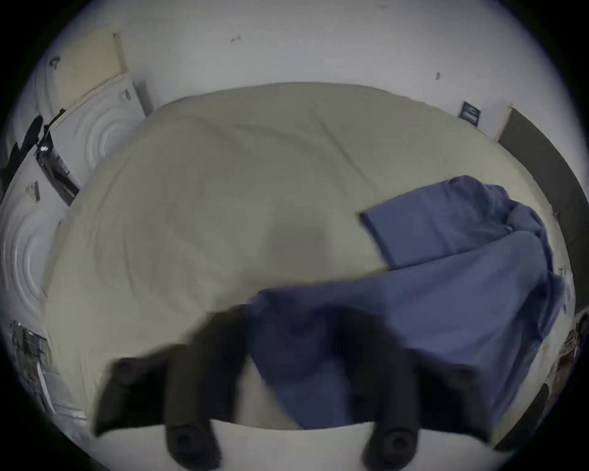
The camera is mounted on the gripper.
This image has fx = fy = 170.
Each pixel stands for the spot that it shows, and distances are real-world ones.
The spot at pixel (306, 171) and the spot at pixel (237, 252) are 110 mm apart.
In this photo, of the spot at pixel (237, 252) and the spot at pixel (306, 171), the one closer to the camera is the spot at pixel (237, 252).
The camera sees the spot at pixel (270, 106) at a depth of 311 mm.
